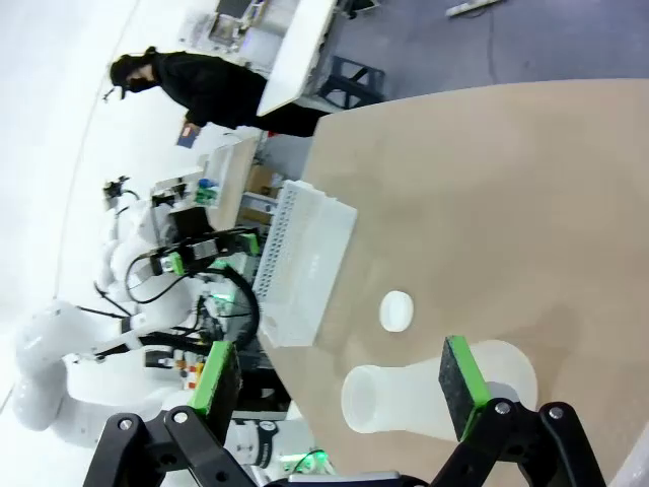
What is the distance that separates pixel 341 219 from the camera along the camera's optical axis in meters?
0.609

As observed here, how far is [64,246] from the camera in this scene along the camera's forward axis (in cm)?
344.4

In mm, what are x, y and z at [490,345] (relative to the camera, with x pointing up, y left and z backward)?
(-90, -152, -310)

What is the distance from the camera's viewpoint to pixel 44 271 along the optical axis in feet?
11.078

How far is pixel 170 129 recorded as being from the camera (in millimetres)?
3688

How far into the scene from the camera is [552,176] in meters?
0.311

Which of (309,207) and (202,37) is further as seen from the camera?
(202,37)

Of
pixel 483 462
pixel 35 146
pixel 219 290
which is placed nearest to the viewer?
pixel 483 462

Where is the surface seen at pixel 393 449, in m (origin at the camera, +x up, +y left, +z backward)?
(-0.257, -0.085, -0.414)

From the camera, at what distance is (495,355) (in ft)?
0.944

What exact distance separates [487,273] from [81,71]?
14.569 feet

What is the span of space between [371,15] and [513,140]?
10.160ft

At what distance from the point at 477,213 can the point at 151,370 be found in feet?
13.744

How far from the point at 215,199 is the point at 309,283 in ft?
5.180

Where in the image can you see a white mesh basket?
(303, 260)

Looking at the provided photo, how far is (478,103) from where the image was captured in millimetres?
421

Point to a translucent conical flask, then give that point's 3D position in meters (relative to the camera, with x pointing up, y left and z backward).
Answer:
[426, 400], at (-0.105, -0.069, -0.233)

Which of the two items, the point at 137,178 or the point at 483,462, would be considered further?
the point at 137,178

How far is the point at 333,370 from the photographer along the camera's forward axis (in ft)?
1.921

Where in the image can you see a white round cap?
[398,310]
